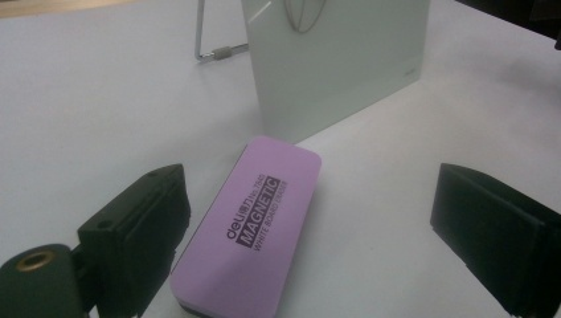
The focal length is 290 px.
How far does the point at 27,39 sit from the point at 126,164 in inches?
8.24

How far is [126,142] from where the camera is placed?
21.2 centimetres

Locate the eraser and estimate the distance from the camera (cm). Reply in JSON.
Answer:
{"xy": [249, 221], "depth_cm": 15.1}

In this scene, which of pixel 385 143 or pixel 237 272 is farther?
pixel 385 143

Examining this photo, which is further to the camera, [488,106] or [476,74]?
[476,74]

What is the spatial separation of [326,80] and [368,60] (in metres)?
0.054

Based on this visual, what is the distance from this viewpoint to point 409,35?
28.1 centimetres

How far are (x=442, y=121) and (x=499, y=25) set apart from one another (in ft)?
1.071

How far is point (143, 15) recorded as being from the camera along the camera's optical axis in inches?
13.51

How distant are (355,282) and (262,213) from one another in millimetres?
70

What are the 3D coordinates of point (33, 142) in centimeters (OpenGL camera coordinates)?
(-17.5, 1.2, -20.2)

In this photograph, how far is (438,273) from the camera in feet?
0.586

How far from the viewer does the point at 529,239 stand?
2.44 inches

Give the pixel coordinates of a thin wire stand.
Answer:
(224, 53)

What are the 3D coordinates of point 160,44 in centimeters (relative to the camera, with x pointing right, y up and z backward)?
(-12.8, 12.2, -30.5)

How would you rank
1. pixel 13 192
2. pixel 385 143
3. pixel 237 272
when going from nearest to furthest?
pixel 237 272, pixel 13 192, pixel 385 143

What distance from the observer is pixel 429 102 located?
298mm

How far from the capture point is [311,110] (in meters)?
0.232

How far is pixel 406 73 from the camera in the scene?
30.3 centimetres
